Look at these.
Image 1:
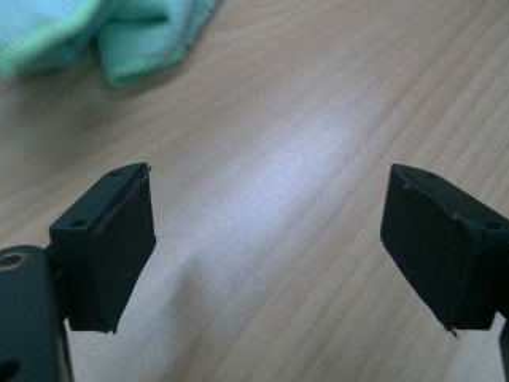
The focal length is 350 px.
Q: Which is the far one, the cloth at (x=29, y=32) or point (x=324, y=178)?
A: Point (x=324, y=178).
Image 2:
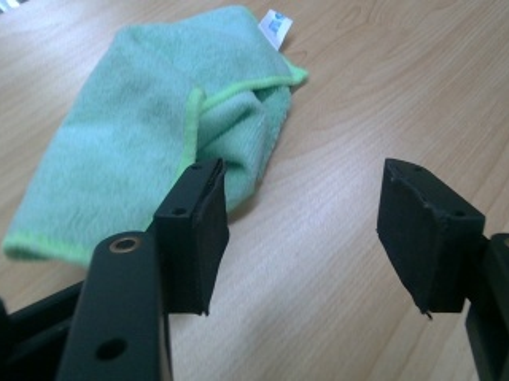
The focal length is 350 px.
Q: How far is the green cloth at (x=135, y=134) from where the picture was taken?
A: 0.170 m.
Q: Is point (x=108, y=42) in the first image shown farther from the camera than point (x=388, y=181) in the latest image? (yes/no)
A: Yes.
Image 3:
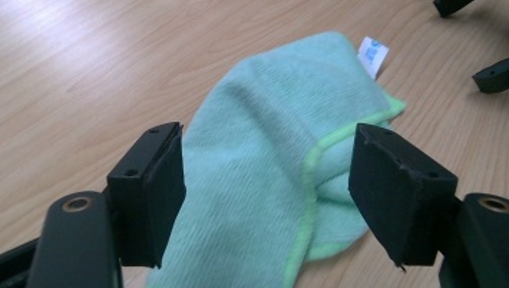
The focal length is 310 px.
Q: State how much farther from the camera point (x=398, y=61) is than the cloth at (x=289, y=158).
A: 0.084 m.
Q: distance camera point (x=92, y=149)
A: 0.211 m.
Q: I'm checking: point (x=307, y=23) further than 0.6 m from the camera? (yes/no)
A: No.
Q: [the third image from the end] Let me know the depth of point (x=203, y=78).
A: 0.180 m.
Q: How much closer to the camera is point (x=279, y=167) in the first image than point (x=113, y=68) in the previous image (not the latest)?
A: 0.029 m.
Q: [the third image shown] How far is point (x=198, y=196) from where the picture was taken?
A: 0.159 m.
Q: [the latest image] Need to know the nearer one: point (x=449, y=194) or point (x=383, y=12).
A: Point (x=449, y=194).
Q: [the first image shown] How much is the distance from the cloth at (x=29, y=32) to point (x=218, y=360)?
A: 0.134 m.
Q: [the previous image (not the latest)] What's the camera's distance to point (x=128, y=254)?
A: 0.074 m.
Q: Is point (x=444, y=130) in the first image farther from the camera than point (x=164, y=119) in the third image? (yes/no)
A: No.
